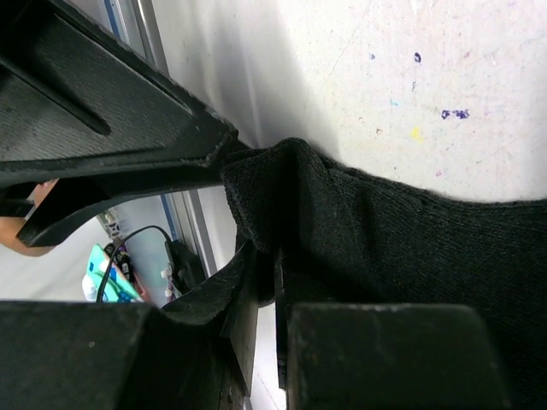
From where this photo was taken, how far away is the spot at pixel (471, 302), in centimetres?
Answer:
The spot at pixel (471, 302) sits about 8.5 centimetres away.
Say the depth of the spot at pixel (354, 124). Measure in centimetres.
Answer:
It's about 10.2 centimetres away.
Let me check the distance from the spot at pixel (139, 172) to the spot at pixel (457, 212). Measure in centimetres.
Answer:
Roughly 12.9 centimetres in a straight line.
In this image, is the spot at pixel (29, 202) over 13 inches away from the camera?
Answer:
No
